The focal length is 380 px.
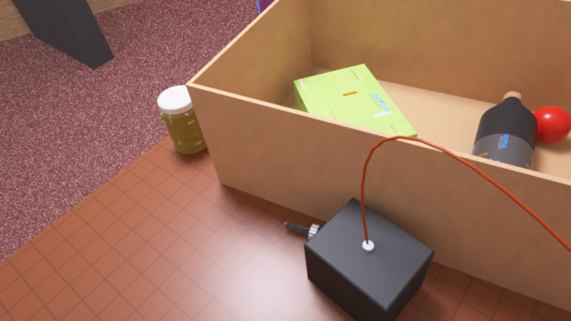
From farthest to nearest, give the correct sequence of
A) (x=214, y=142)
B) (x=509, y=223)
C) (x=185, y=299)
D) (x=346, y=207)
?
(x=214, y=142) > (x=185, y=299) > (x=346, y=207) > (x=509, y=223)

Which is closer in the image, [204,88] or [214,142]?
[204,88]

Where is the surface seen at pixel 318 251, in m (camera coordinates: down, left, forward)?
(0.114, -0.041, 0.469)

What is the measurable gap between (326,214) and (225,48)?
30.5 centimetres

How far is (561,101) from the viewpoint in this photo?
70.0 cm

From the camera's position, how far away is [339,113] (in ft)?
2.293

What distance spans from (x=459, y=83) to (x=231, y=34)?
6.625 ft

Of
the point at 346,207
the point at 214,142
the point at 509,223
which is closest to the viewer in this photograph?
the point at 509,223

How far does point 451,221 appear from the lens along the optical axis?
18.68 inches

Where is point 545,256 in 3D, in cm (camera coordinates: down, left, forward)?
(11.2, -30.4, 44.1)

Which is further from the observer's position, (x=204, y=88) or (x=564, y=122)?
(x=564, y=122)

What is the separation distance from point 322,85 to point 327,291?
41.1 cm

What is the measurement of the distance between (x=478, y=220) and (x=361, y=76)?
1.337 ft

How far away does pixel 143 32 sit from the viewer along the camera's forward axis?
2666 mm

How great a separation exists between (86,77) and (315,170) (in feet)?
7.466

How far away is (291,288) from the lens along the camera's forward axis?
0.546 metres

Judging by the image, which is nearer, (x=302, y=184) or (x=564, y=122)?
(x=302, y=184)

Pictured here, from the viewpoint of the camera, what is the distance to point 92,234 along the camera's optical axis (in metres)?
0.644

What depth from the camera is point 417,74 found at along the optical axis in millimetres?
799

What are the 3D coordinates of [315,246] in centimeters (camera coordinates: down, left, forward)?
(10.8, -3.8, 47.5)

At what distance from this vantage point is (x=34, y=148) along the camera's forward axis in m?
1.931

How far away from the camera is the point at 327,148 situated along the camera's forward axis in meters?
0.488

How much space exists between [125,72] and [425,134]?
6.900ft
